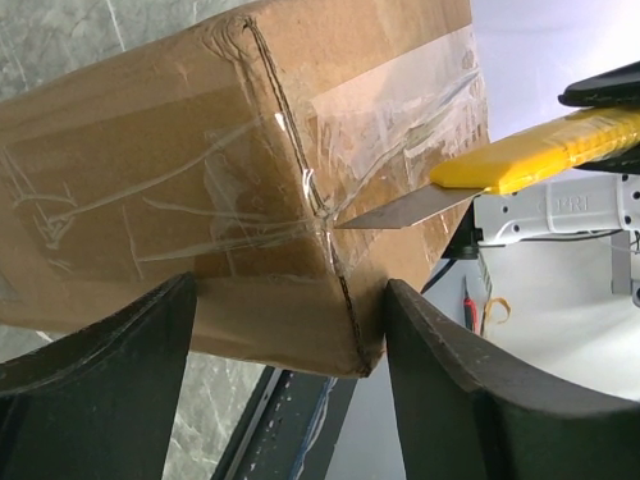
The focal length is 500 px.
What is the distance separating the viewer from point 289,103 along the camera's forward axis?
0.111 m

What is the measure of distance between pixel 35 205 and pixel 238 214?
91 millimetres

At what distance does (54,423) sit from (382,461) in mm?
629

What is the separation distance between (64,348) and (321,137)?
0.237ft

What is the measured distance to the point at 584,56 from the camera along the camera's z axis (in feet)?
2.262

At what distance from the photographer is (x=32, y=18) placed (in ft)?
0.896

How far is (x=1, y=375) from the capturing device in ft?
0.243

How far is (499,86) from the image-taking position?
76.3 cm

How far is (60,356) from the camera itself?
8.5cm

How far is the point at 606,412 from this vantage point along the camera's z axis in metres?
0.043

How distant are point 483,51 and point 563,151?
0.679 meters

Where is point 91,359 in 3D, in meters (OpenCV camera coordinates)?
(-0.039, 0.020, 0.084)

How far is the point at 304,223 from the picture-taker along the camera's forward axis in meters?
0.119

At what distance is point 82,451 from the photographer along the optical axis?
78 mm

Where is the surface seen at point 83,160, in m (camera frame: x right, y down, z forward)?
(-0.069, -0.023, 0.144)

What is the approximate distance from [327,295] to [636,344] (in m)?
1.278

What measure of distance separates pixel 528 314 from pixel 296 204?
3.985ft

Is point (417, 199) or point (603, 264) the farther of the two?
point (603, 264)

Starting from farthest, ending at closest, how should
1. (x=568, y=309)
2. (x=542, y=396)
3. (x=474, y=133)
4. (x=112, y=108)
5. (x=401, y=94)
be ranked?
1. (x=568, y=309)
2. (x=474, y=133)
3. (x=401, y=94)
4. (x=112, y=108)
5. (x=542, y=396)

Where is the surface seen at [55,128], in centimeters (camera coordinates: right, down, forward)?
(-7.7, -3.3, 14.3)

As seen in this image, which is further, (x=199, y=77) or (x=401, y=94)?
(x=401, y=94)

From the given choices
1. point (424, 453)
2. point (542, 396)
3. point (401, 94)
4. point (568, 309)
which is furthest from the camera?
point (568, 309)

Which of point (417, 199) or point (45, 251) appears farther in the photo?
point (45, 251)
